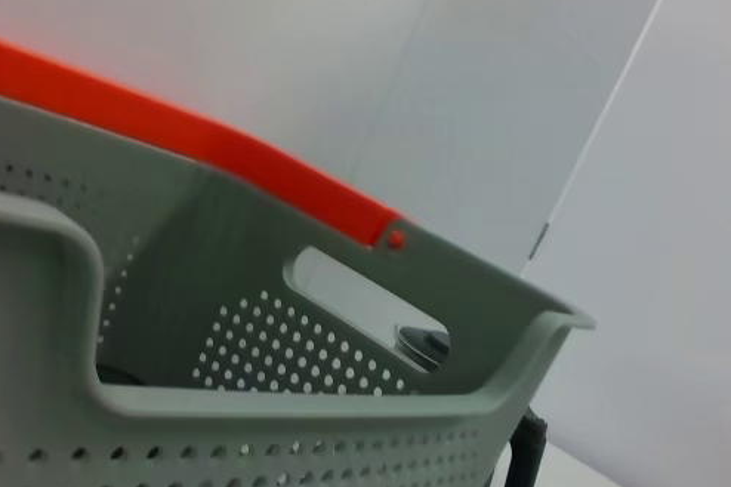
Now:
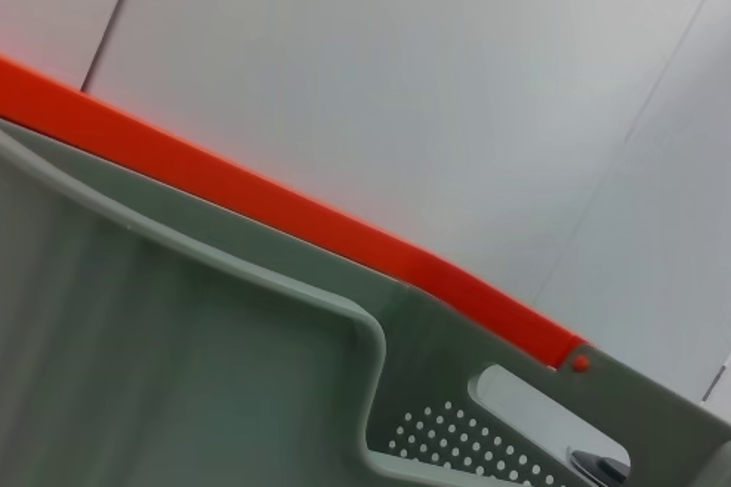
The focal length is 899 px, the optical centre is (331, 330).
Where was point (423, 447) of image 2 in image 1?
[242, 342]
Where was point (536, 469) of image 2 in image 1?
[358, 356]
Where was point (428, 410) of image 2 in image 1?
[244, 302]
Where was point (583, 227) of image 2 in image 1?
[398, 89]
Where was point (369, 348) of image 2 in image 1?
[82, 267]
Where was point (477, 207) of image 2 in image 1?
[280, 74]
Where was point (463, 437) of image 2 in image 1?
[283, 328]
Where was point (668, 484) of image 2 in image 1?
[487, 360]
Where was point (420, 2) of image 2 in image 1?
out of view
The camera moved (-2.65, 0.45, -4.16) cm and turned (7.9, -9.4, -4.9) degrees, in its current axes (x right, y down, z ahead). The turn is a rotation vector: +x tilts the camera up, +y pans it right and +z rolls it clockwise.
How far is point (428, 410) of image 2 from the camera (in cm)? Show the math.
In image 1: (244, 302)
Lens distortion: small
With the camera's turn undone = (244, 302) rotated by (-7.9, 9.4, 4.9) degrees = (389, 425)
Disparity in x = 389 − 428 = -39 px
Pixels from centre = 389 − 331 = 58 px
Depth = (focal length × move right − pixels from centre × move ahead) / disparity = (899 × (-2.65) − 58 × (-4.16)) / (-39) = (-2382.35 − (-241.28)) / (-39) = -2141.07 / (-39) = 54.9 cm
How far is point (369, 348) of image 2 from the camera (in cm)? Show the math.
In image 1: (82, 267)
Lens distortion: small
With the camera's turn undone = (82, 267) rotated by (-7.9, 9.4, 4.9) degrees = (236, 377)
Disparity in x = 236 − 369 = -133 px
Pixels from centre = 236 − 331 = -95 px
Depth = (focal length × move right − pixels from centre × move ahead) / disparity = (899 × (-2.65) − (-95) × (-4.16)) / (-133) = (-2382.35 − 395.2) / (-133) = -2777.55 / (-133) = 20.9 cm
